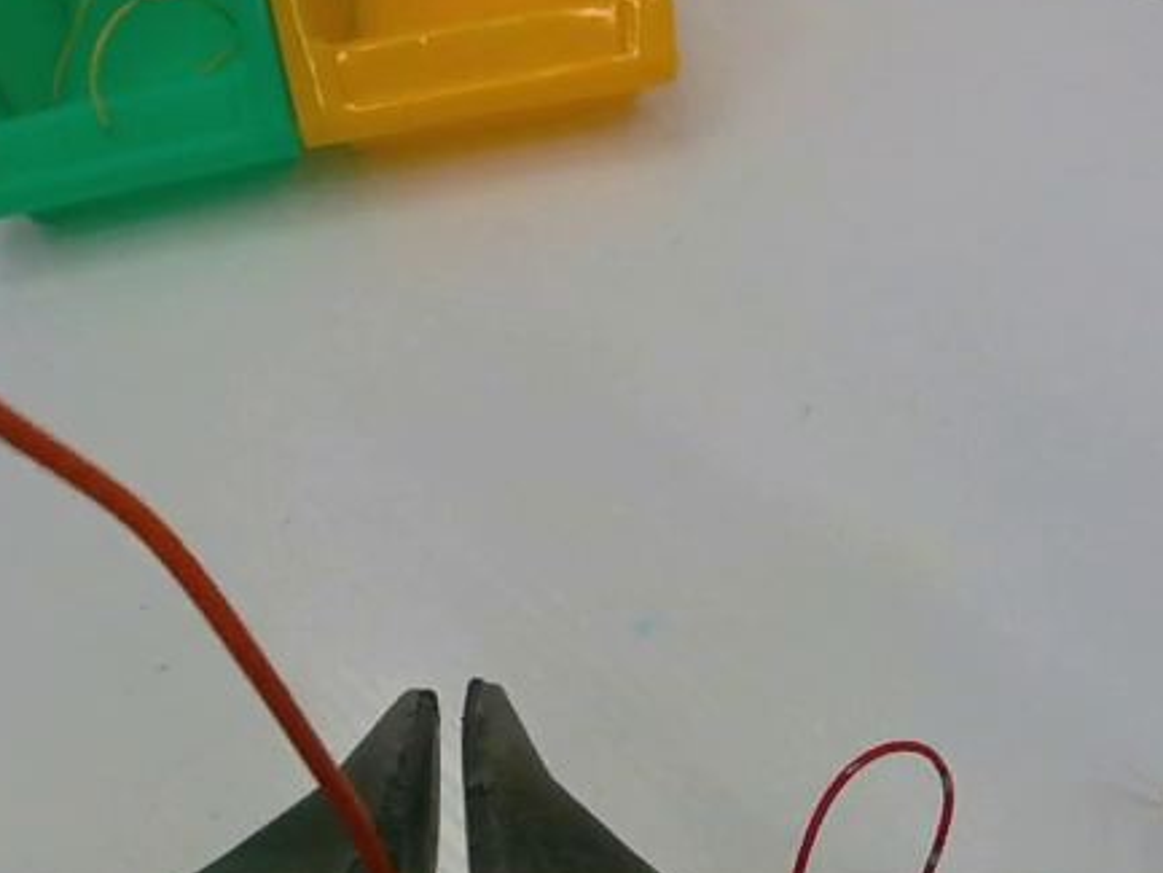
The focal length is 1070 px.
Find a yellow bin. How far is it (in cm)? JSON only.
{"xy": [576, 4], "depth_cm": 32.1}
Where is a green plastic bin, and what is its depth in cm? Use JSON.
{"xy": [194, 81], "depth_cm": 33.3}
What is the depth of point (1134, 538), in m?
0.248
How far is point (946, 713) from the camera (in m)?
0.235
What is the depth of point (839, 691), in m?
0.242
